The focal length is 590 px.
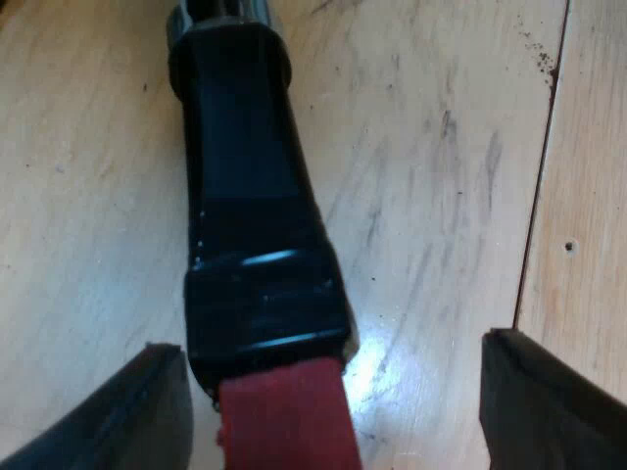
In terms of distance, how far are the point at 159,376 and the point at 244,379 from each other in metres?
0.018

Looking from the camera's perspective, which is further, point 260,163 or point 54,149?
point 54,149

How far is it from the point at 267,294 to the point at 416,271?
13.3cm

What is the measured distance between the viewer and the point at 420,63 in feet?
0.892

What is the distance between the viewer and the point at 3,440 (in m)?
0.217

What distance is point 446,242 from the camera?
245mm

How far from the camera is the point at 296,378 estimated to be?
0.112 m

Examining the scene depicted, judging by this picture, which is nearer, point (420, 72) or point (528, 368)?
point (528, 368)

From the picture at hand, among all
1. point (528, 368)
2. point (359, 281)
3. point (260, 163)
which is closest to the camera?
point (528, 368)

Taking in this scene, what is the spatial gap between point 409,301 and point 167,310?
9.6 centimetres

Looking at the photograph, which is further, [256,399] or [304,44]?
[304,44]

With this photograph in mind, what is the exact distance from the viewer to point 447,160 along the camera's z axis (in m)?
0.257

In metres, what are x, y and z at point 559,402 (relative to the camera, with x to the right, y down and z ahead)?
(0.035, 0.022, 0.088)

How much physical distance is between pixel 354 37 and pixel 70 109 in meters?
0.130

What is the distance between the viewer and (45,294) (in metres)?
0.234

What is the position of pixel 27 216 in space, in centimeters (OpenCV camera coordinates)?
(-11.9, -1.3, 24.3)

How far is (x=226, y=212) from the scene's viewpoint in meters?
0.132

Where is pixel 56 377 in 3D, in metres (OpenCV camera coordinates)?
(-0.099, 0.048, 0.224)

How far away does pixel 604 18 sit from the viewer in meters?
0.282

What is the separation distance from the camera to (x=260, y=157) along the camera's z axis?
0.470 ft

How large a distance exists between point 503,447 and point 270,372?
4.5cm

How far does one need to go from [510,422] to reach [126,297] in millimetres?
170

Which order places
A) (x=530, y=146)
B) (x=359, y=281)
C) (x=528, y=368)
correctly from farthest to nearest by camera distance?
(x=530, y=146), (x=359, y=281), (x=528, y=368)
